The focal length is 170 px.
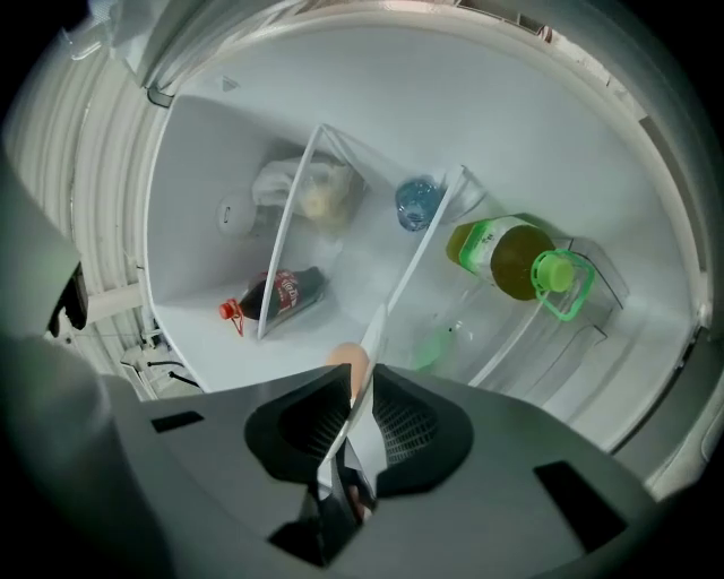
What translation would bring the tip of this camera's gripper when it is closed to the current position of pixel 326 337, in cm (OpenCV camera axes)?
(-8.3, 8.5, 31.5)

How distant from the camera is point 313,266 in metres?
0.54

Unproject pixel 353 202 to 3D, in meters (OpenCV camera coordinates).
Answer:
(-0.021, -0.215, 0.430)

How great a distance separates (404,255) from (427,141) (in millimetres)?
327

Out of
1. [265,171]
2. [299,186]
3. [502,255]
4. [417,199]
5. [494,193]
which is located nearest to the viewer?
[502,255]

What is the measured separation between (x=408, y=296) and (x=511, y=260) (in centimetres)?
34.0

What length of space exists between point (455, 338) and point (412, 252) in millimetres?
250

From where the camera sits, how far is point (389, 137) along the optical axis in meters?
0.18

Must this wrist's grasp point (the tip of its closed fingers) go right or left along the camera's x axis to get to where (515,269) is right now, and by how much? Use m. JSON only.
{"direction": "right", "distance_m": 0.172}

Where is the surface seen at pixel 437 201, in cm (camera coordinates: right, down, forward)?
(12.4, -13.4, 25.2)

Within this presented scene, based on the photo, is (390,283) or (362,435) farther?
(390,283)

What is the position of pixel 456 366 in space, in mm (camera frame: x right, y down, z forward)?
(221, 194, 345)

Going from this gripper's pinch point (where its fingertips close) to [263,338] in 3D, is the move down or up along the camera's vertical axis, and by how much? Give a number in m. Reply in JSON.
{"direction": "down", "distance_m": 0.065}

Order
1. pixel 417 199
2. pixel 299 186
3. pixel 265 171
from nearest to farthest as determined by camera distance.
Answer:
pixel 299 186
pixel 417 199
pixel 265 171

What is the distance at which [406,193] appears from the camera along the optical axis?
256mm

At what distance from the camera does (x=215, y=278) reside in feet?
1.19

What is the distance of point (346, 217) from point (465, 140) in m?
0.36

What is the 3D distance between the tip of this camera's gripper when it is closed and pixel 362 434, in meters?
0.24

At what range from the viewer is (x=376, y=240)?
0.48m

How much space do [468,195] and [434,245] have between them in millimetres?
209

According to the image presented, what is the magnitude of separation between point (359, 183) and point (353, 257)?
0.685 feet

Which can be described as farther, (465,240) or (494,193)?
(465,240)

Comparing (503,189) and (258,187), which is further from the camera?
(258,187)

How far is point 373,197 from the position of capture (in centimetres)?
44.8

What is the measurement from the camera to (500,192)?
0.552 ft

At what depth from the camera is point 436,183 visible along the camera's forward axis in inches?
9.39

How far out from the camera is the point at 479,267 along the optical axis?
0.621ft
